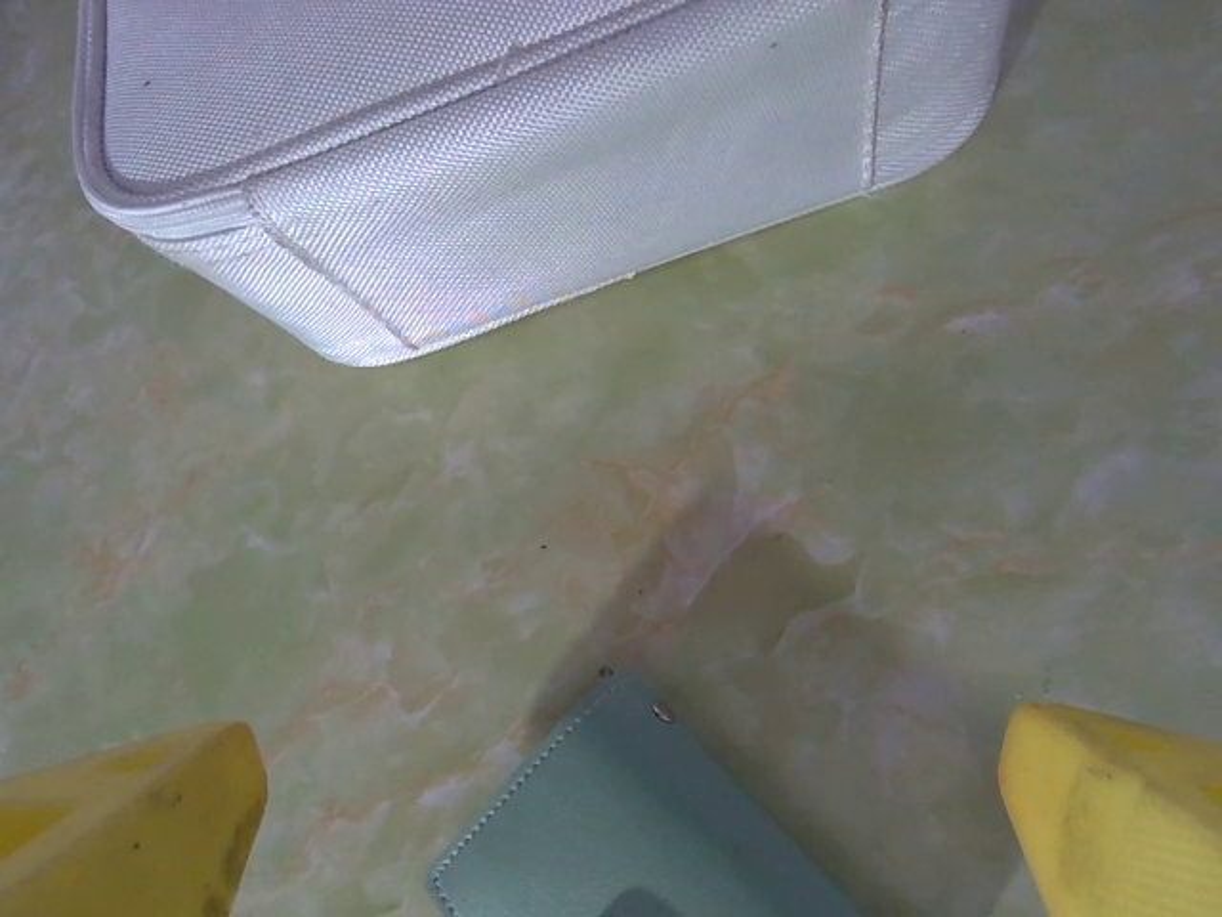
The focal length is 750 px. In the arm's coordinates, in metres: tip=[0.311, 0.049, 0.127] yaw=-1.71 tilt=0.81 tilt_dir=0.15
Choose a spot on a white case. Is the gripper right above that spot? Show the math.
White case: pixel (401, 176)
Spot straight below the gripper: (755, 728)
Error right in the image ~ -0.064 m
Error up in the image ~ 0.128 m
Image right, in the arm's axes = (cos(yaw), sin(yaw)) = (cos(-1.71), sin(-1.71)) = (-0.139, -0.990)
Image up, in the arm's axes = (-sin(yaw), cos(yaw)) = (0.990, -0.139)
Move = error right * image right + error up * image up = -0.064 * (-0.139, -0.990) + 0.128 * (0.990, -0.139) = (0.136, 0.046) m
New position = tip + move = (0.311, 0.049) + (0.136, 0.046) = (0.447, 0.095) m
Distance to move = sqrt(0.136**2 + 0.046**2) = 0.144 m
Lined up (within 0.02 m)? 0.144 >= 0.02, so no
